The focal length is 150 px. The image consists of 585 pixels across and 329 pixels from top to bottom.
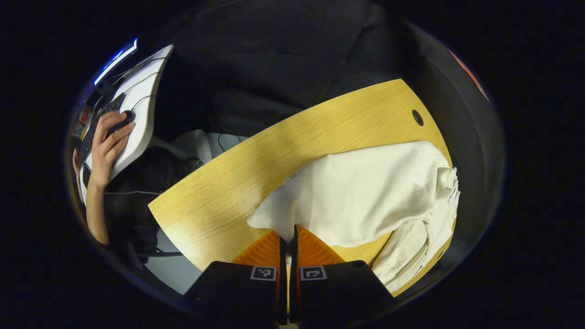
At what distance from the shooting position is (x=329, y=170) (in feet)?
0.582

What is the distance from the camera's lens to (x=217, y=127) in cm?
83.5

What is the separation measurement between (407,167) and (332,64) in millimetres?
545

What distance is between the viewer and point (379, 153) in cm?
20.3

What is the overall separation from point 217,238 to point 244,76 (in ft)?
2.109

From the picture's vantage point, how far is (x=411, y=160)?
21.5cm

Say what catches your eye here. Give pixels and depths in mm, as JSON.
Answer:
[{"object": "wooden desk", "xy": [256, 173], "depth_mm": 163}, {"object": "cream garment", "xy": [365, 192], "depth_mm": 192}]

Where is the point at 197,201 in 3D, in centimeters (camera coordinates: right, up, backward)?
(-11.1, -4.6, -14.3)

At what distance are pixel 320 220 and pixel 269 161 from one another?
10.4 cm

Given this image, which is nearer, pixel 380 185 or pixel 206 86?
pixel 380 185

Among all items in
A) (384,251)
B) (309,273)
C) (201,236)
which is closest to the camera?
(309,273)

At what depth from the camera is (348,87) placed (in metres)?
0.583

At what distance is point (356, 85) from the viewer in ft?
1.785

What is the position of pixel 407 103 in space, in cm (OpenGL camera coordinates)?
(30.7, 19.0, -26.1)

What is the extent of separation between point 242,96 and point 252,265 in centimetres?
75.3

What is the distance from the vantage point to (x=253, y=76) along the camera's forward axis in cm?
49.7

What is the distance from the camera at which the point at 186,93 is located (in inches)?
18.95

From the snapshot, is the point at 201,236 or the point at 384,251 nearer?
the point at 201,236
